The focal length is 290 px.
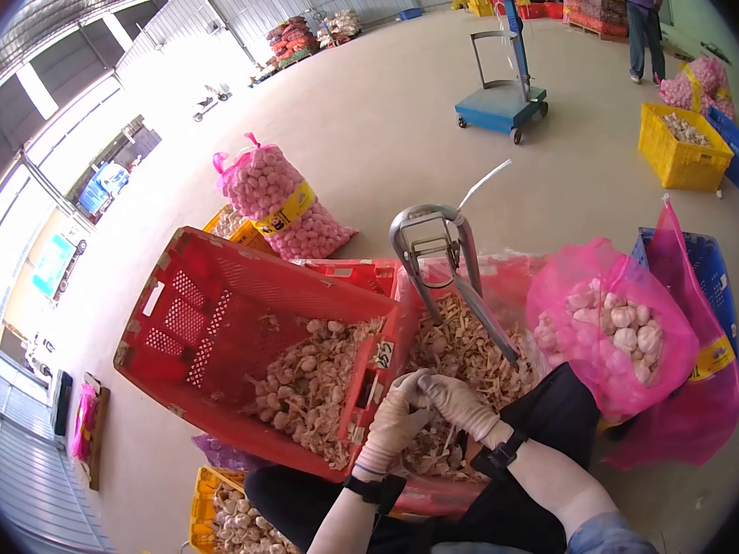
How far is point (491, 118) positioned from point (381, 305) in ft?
4.588

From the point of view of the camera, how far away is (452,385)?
16.25 inches

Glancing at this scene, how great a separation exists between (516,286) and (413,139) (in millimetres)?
1571

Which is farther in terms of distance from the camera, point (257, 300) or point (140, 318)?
point (257, 300)

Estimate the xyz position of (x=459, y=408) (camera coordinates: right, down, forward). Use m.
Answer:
(0.135, 0.198, 0.380)

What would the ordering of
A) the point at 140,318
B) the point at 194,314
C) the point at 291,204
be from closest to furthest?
the point at 140,318 → the point at 194,314 → the point at 291,204

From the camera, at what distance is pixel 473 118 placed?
4.823 ft

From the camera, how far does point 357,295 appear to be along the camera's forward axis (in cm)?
66.5

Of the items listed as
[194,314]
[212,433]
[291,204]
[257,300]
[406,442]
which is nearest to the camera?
[406,442]

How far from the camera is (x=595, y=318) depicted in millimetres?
418

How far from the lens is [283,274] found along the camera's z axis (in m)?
0.693

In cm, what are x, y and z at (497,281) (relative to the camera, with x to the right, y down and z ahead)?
(33.3, 1.3, 69.1)

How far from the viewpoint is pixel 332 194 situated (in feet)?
6.419

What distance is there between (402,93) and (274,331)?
2389mm

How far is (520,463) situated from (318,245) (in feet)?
3.815

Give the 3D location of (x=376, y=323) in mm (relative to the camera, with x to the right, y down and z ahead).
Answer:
(19, 122, 741)

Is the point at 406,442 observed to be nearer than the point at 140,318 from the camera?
Yes

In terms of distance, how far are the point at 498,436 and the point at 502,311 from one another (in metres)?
0.464

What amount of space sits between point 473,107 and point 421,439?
5.659 ft

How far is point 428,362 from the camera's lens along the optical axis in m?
0.747

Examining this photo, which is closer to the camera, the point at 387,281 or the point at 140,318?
the point at 140,318

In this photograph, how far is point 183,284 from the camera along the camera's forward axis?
0.723 metres

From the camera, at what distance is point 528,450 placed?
30.9 centimetres
